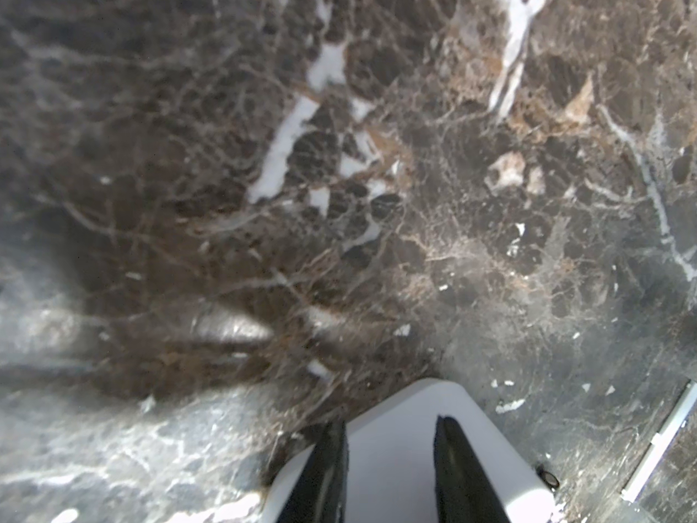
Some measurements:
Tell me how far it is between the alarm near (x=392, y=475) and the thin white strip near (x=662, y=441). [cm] 28.0
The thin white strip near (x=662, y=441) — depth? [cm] 26.2
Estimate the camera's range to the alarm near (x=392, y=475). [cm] 10.1
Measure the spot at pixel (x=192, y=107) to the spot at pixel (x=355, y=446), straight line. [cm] 9.3
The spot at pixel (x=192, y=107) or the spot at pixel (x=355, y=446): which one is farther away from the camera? spot at pixel (x=355, y=446)
